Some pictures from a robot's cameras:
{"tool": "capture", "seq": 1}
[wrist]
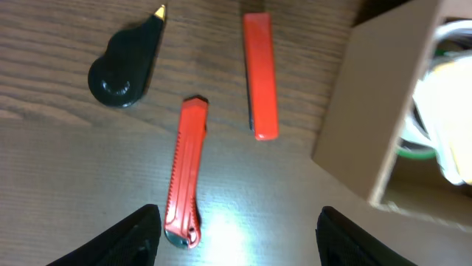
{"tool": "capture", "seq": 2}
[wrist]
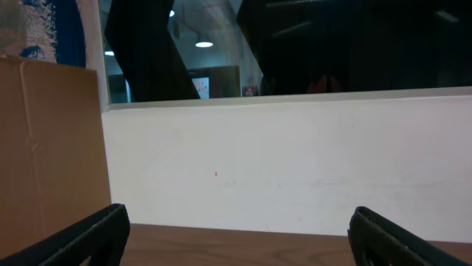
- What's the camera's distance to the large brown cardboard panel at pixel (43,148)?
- ~534 mm.
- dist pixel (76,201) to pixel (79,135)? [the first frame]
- ~68 mm.
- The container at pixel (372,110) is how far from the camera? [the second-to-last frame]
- ~173 mm.
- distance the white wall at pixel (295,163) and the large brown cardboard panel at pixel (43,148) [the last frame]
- ~599 mm.
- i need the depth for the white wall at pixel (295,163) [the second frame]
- ~632 mm.
